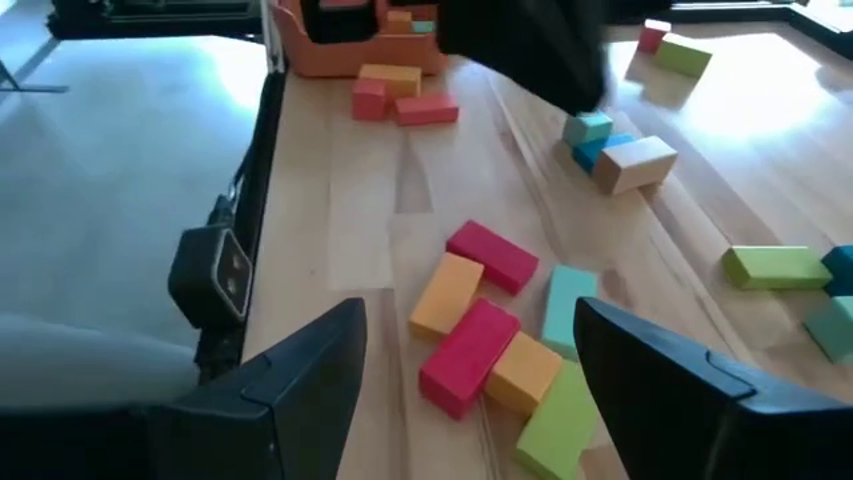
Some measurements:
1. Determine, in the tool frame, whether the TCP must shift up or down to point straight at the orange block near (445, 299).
It's down.
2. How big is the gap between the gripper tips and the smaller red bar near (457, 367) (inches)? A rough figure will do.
Looks like 5 inches.
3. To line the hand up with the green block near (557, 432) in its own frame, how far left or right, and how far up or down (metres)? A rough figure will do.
It's 0.05 metres to the right and 0.12 metres down in the gripper's frame.
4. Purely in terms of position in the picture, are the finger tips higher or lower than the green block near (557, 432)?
The finger tips are higher in the picture.
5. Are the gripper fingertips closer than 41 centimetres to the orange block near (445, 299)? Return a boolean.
True
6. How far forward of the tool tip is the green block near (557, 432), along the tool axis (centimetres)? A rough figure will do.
8 centimetres more.
